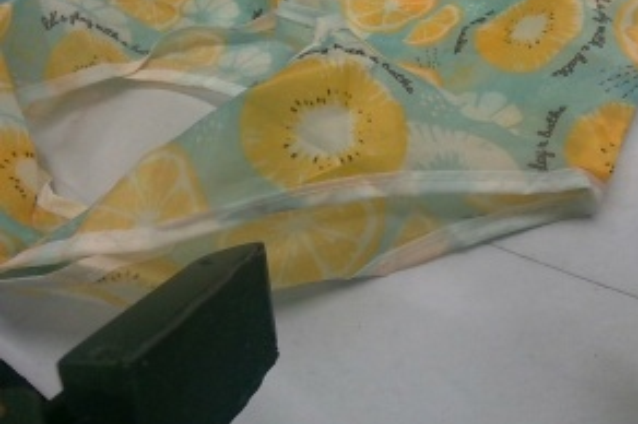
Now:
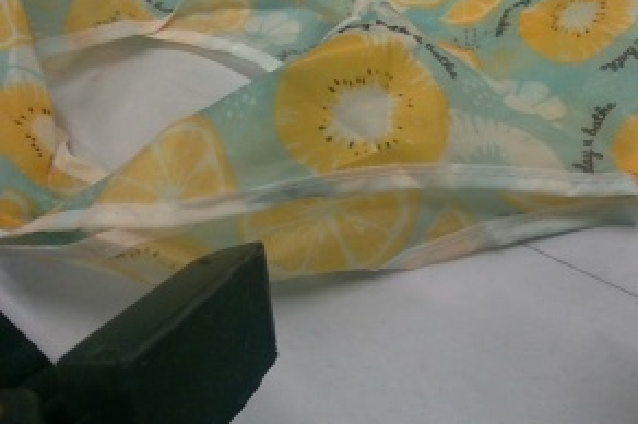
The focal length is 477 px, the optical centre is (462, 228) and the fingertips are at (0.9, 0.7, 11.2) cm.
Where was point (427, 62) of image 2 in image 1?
[384, 80]
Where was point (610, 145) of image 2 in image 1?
[562, 144]
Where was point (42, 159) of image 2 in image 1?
[26, 200]
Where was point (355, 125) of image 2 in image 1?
[318, 142]
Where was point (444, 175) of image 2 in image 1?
[406, 183]
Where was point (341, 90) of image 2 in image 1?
[303, 110]
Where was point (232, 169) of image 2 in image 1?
[204, 190]
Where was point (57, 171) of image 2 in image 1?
[42, 210]
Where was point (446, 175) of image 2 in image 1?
[408, 183]
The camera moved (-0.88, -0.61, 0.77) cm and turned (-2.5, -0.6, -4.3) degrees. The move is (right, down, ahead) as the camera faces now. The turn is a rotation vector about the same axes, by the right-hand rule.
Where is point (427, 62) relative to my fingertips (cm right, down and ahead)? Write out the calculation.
Same point in image 1: (384, 80)
Lens distortion: small
Corrected for the turn = (384, 80) rotated by (2.5, 0.6, 4.3) degrees = (400, 52)
Shift in x = 400 - 427 = -27 px
Pixels from centre = 400 - 462 = -62 px
Depth = (focal length * move right - pixels from centre * move ahead) / shift = (477 * (-0.88) - (-62) * 0.77) / (-27) = (-419.76 - (-47.74)) / (-27) = -372.02 / (-27) = 13.8 cm
Right of the camera = (x - centre x) * depth / focal length = (427 - 462) * 13.8 / 477 = -1.0 cm
Down from the camera = (y - centre y) * depth / focal length = (62 - 228) * 13.8 / 477 = -4.8 cm
From the fingertips = (right, down, depth) - fingertips = (-1.0, -4.8, 13.8) - (0.9, 0.7, 11.2) = (-1.9, -5.5, 2.6) cm
Would closing now pinch that exact spot? no
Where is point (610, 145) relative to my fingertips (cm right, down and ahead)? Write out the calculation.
Same point in image 1: (562, 144)
Lens distortion: small
Corrected for the turn = (562, 144) rotated by (2.5, 0.6, 4.3) degrees = (575, 130)
Shift in x = 575 - 610 = -35 px
Pixels from centre = 575 - 462 = 113 px
Depth = (focal length * move right - pixels from centre * move ahead) / shift = (477 * (-0.88) - 113 * 0.77) / (-35) = (-419.76 - 87.01) / (-35) = -506.77 / (-35) = 14.5 cm
Right of the camera = (x - centre x) * depth / focal length = (610 - 462) * 14.5 / 477 = 4.5 cm
Down from the camera = (y - centre y) * depth / focal length = (145 - 228) * 14.5 / 477 = -2.5 cm
From the fingertips = (right, down, depth) - fingertips = (4.5, -2.5, 14.5) - (0.9, 0.7, 11.2) = (3.6, -3.2, 3.3) cm
Would closing now pinch that exact spot? no
